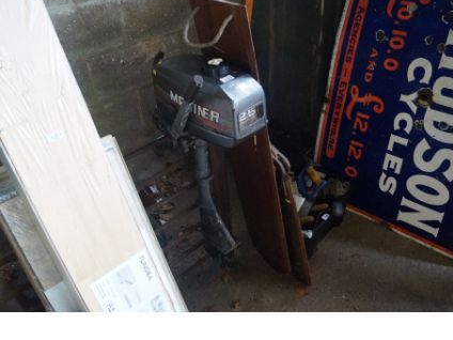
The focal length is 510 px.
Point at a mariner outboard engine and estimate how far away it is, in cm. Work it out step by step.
Pixel: (206, 119)
Edge pixels: (198, 55), (223, 253)
Size in the image = √((223 - 198)² + (253 - 55)²) = 200 px
Actual size ≈ 74.4 cm
Depth = focal length · actual size / size in the image = 510 · 74.4 / 200 = 189.7 cm
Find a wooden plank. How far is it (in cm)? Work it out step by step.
Pixel: (255, 145)
Edge pixels: (217, 0), (277, 269)
Size in the image = √((277 - 217)² + (269 - 0)²) = 276 px
Actual size ≈ 123.5 cm
Depth = focal length · actual size / size in the image = 510 · 123.5 / 276 = 228.2 cm
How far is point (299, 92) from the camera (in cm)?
308.6
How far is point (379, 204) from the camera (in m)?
2.889
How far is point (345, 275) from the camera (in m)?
2.624
